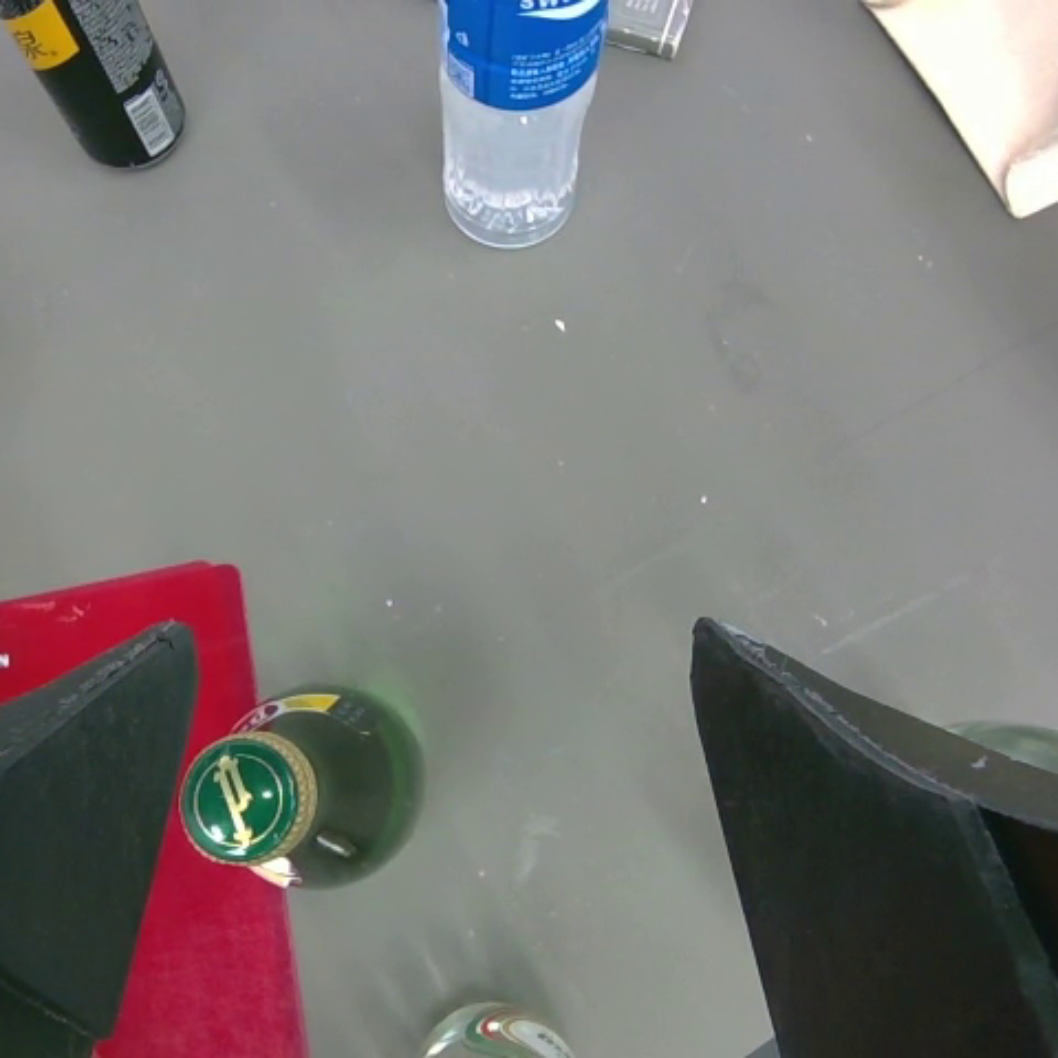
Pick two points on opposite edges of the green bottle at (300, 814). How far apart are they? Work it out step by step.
Physical span ≈ 5.7 cm
Endpoints: (300, 693), (300, 884)
Apparent span = 884 − 693 = 191 px
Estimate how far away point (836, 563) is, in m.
0.378
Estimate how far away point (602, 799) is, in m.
0.354
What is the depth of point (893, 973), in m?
0.081
